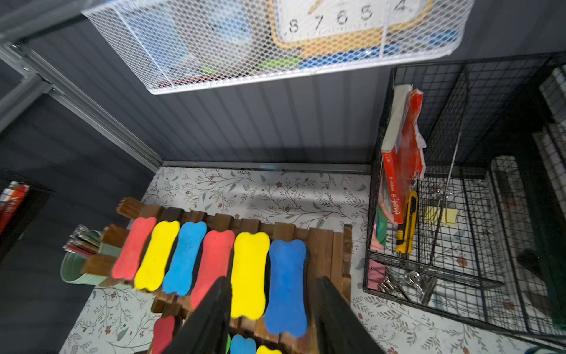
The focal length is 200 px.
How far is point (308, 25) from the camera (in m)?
0.19
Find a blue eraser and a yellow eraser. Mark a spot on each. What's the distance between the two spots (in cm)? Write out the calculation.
Blue eraser: pixel (177, 280), depth ≈ 20.7 cm
Yellow eraser: pixel (250, 245), depth ≈ 20.3 cm
Difference across the image ≈ 8.5 cm
Depth difference = 20.7 - 20.3 = 0.4 cm
Straight-line distance = √(difference across the image² + depth difference²) = √(8.5² + 0.4²) = 8.5 cm
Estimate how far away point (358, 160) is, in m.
0.52
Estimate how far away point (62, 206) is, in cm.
54.5
